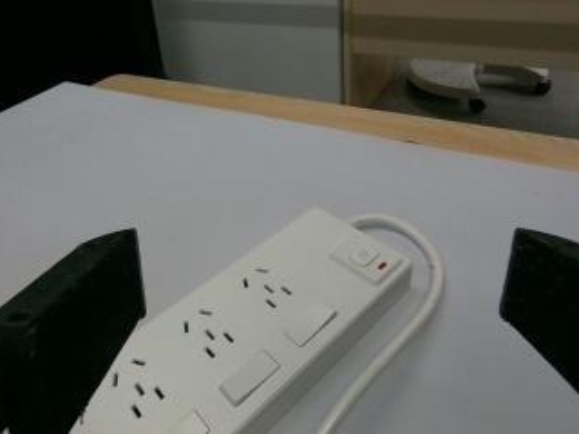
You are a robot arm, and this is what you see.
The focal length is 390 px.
<question>For the spot at (x=152, y=107) and the spot at (x=538, y=326), how much farther from the camera is the first, in centimeters? Leave out the unit.</question>
<answer>43.2</answer>
<question>For the spot at (x=507, y=149) and the spot at (x=435, y=188), how much farther from the camera is the first, in centimeters? Leave out the unit.</question>
<answer>6.8</answer>
<question>For the spot at (x=342, y=122) and the strip at pixel (x=265, y=333), how much farther from the camera is the first, in centimeters? Leave out the unit.</question>
<answer>26.0</answer>
<question>For the spot at (x=531, y=125) and the spot at (x=214, y=357), how much farther from the camera is the first, in centimeters? Leave out the unit.</question>
<answer>129.1</answer>
